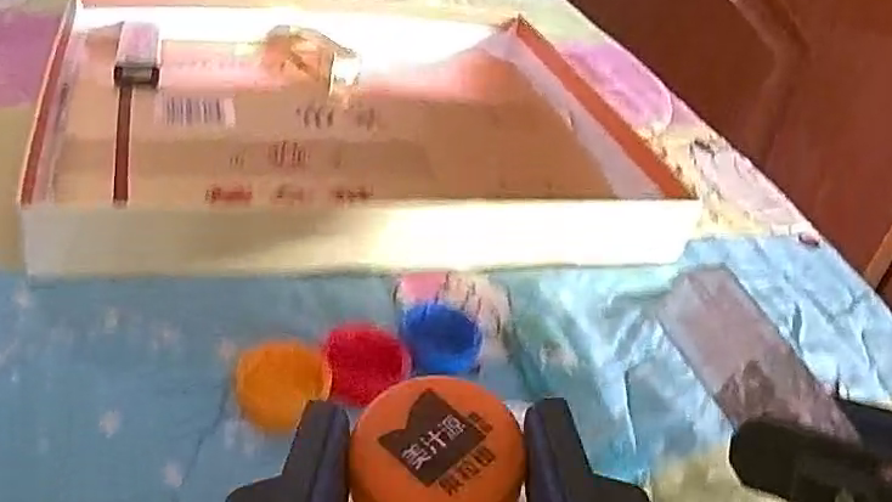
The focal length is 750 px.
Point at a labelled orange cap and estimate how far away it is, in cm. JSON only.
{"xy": [436, 462], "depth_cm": 11.7}
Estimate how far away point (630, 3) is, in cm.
99.6
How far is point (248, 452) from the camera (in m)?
0.218
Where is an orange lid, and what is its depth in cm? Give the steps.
Position in the image: (281, 374)
Endpoints: (235, 386), (329, 386)
Size in pixels = 329 - 235 = 94 px
Real size ~ 3.1 cm
Depth = focal length * real size / size in pixels = 750 * 3.1 / 94 = 24.7 cm
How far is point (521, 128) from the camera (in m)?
0.428
